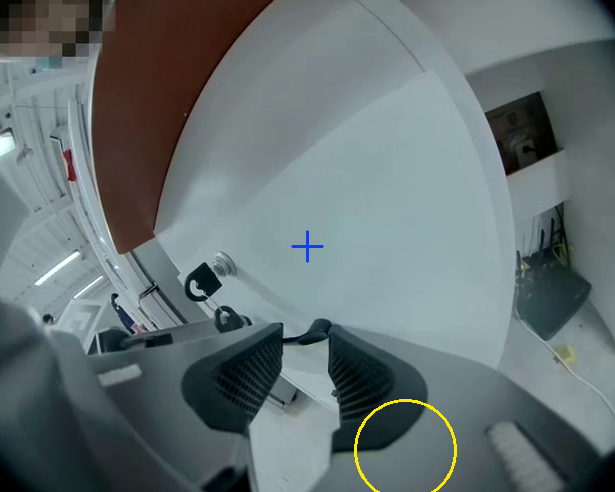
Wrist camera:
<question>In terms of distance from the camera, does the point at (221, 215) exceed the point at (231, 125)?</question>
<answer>Yes</answer>
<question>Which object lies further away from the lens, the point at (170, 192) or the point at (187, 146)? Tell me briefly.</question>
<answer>That would be the point at (170, 192).</answer>
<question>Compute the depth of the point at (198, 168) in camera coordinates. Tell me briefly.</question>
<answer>Maybe 98 mm.</answer>
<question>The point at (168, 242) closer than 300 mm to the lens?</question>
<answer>Yes</answer>
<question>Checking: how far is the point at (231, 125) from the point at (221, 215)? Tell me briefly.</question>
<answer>59 mm or so.</answer>
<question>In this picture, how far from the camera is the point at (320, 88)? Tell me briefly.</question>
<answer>I'd say 69 mm.</answer>
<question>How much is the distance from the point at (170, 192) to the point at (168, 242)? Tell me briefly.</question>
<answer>They're about 88 mm apart.</answer>
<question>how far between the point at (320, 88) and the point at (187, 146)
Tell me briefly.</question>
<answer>Looks like 94 mm.</answer>
